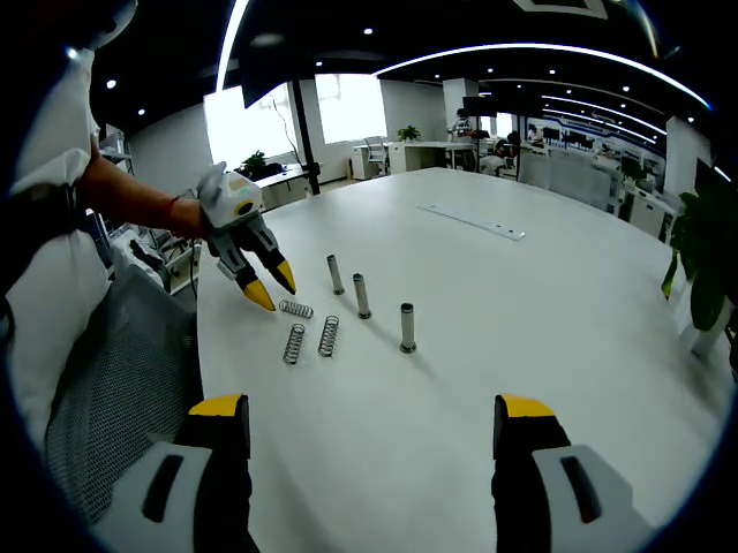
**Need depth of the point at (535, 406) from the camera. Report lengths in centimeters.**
7.7 cm.

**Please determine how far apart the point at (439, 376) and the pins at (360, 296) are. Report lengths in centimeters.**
12.5 cm.

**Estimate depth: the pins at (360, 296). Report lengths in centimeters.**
27.9 cm.

